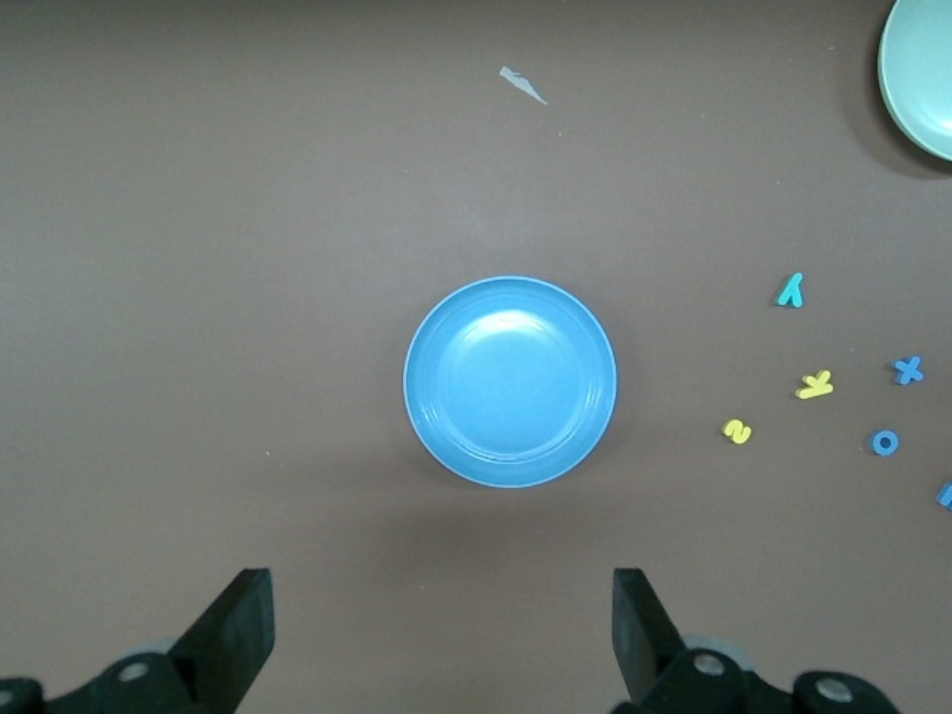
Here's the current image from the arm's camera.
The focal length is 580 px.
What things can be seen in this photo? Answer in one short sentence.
There is a blue plate, part of a pale green dish, some small coloured letter-like pieces, a light scrap and two black gripper fingers.
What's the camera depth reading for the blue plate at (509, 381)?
0.552 metres
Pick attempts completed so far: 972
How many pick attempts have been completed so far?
972 pick attempts
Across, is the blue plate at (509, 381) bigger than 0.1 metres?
yep
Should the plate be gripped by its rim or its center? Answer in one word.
Rim
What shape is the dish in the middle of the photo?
Round
